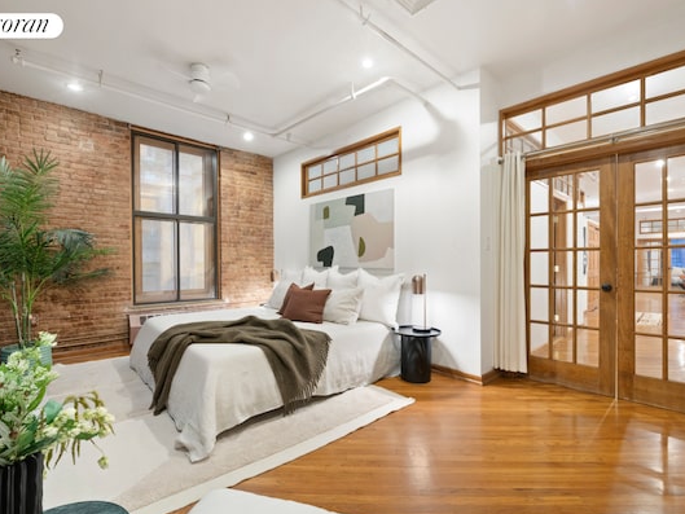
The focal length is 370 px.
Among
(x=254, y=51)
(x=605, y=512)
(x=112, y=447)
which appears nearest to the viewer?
(x=605, y=512)

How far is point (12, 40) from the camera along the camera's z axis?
297 cm

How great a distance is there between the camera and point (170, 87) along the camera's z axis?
3.76 m

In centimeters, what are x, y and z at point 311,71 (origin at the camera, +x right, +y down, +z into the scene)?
(-30, -175, 352)

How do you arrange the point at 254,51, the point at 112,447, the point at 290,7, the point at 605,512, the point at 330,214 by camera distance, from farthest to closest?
the point at 330,214 > the point at 254,51 > the point at 290,7 > the point at 112,447 > the point at 605,512

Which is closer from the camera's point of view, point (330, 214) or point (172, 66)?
point (172, 66)

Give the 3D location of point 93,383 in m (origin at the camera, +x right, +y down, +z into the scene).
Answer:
(-2.21, 1.13, 3.21)

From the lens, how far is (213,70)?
3.48 metres

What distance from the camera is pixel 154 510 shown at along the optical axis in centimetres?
163

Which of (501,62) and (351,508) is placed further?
(501,62)

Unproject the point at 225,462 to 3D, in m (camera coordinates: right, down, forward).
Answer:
(-0.66, 1.16, 2.03)

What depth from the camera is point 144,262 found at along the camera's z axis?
490 centimetres

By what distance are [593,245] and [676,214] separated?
0.56m

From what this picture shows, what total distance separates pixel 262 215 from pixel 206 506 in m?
5.18

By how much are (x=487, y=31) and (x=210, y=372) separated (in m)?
3.21

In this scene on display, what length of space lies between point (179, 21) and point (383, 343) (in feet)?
10.4

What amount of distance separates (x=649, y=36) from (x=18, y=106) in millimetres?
5846

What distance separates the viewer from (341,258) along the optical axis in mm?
4685

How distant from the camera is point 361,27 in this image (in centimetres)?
286

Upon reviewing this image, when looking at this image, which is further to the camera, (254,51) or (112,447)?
(254,51)

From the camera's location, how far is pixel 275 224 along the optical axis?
6.04 metres

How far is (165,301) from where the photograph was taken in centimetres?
502

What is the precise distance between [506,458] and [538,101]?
2.98 m
